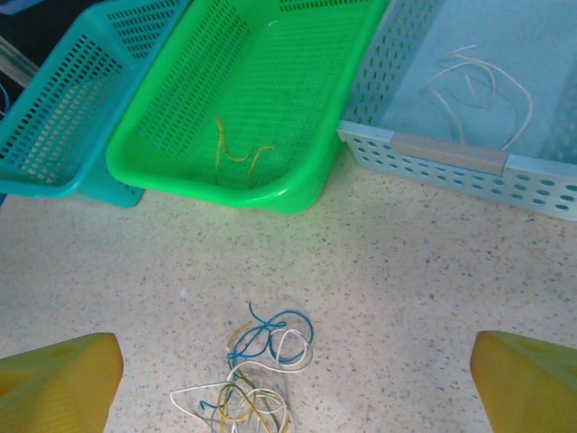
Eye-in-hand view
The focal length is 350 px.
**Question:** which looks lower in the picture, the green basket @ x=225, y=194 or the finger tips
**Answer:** In the picture, the finger tips appear lower than the green basket @ x=225, y=194.

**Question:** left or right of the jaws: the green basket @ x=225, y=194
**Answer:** It's left for the green basket @ x=225, y=194.

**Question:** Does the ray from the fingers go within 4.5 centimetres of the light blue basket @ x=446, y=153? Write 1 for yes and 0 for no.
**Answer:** 0

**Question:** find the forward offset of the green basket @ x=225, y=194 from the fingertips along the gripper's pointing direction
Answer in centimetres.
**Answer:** Still 20.2 centimetres.

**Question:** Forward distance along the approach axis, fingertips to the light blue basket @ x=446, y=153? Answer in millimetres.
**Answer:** Around 175 millimetres forward.

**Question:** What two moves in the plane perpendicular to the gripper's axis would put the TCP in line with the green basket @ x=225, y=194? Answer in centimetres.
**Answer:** It's 5.5 centimetres left and 3.8 centimetres down.

